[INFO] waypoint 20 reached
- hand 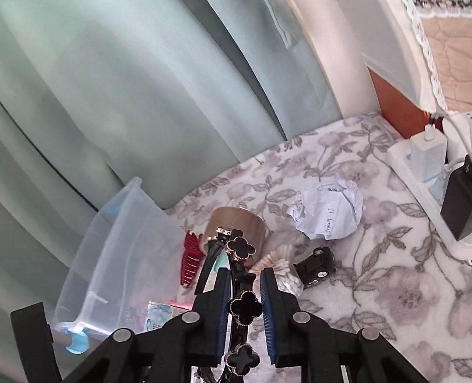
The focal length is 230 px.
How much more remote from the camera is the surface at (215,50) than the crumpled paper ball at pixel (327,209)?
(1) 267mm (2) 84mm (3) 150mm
(2)
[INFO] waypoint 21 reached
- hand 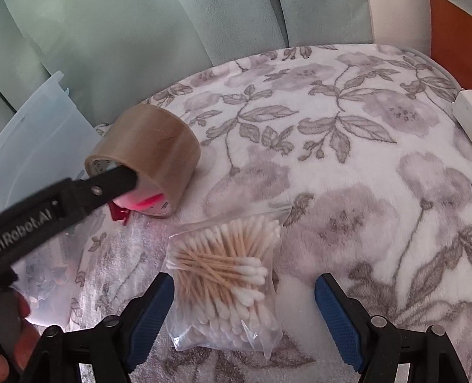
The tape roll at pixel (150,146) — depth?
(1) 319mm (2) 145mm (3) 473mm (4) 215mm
(2)
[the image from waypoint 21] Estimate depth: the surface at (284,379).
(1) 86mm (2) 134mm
(1)
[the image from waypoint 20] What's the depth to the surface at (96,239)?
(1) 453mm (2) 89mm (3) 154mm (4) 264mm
(1)
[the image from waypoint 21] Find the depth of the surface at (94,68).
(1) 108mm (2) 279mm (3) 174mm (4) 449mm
(2)
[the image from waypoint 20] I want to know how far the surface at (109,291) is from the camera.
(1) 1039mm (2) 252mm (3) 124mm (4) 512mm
(2)
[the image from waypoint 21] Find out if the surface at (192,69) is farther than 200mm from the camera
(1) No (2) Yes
(2)
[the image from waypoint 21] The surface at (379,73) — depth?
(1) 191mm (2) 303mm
(1)
